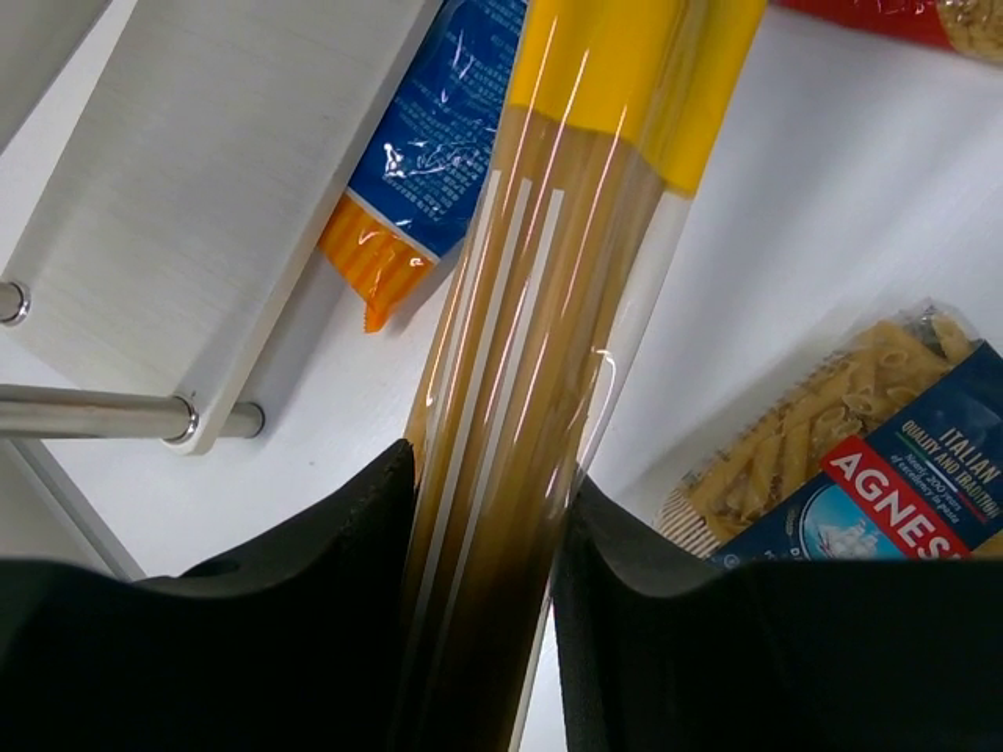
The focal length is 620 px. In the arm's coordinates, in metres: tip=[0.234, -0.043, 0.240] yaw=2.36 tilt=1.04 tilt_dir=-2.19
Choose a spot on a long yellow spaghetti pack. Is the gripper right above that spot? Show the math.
Long yellow spaghetti pack: at (541, 314)
Spot straight below the gripper: (595, 460)
Error right in the picture ≈ 0.026 m, ignoring height (the point only appears left of the landing spot because of the viewpoint)
Error up in the picture ≈ 0.020 m
Picture right, in the arm's axes = (cos(yaw), sin(yaw)) = (cos(2.36), sin(2.36)) = (-0.710, 0.704)
Picture up, in the arm's axes = (-sin(yaw), cos(yaw)) = (-0.704, -0.710)
Move = error right × picture right + error up × picture up = 0.026 × (-0.710, 0.704) + 0.020 × (-0.704, -0.710) = (-0.033, 0.004) m
Goal = tip + move = (0.234, -0.043) + (-0.033, 0.004) = (0.201, -0.039) m
Distance to move = √((-0.033)² + 0.004²) = 0.033 m
Lined up (within 0.02 m)? 0.033 ≥ 0.02, so no
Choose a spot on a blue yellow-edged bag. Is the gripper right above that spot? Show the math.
Blue yellow-edged bag: at (447, 110)
Spot straight below the gripper: (595, 460)
Error right in the picture ≈ -0.079 m
Error up in the picture ≈ 0.207 m
Picture right, in the arm's axes = (cos(yaw), sin(yaw)) = (cos(2.36), sin(2.36)) = (-0.710, 0.704)
Picture up, in the arm's axes = (-sin(yaw), cos(yaw)) = (-0.704, -0.710)
Move = error right × picture right + error up × picture up = -0.079 × (-0.710, 0.704) + 0.207 × (-0.704, -0.710) = (-0.090, -0.203) m
Goal = tip + move = (0.234, -0.043) + (-0.090, -0.203) = (0.144, -0.246) m
Distance to move = √((-0.090)² + (-0.203)²) = 0.222 m
Lined up (within 0.02 m)? 0.222 ≥ 0.02, so no
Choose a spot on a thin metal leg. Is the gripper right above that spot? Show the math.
Thin metal leg: at (94, 415)
Spot straight below the gripper: (595, 460)
Error right in the picture ≈ -0.228 m
Error up in the picture ≈ 0.019 m
Picture right, in the arm's axes = (cos(yaw), sin(yaw)) = (cos(2.36), sin(2.36)) = (-0.710, 0.704)
Picture up, in the arm's axes = (-sin(yaw), cos(yaw)) = (-0.704, -0.710)
Move = error right × picture right + error up × picture up = -0.228 × (-0.710, 0.704) + 0.019 × (-0.704, -0.710) = (0.149, -0.174) m
Goal = tip + move = (0.234, -0.043) + (0.149, -0.174) = (0.383, -0.217) m
Distance to move = √(0.149² + (-0.174)²) = 0.229 m
Lined up (within 0.02 m)? 0.229 ≥ 0.02, so no
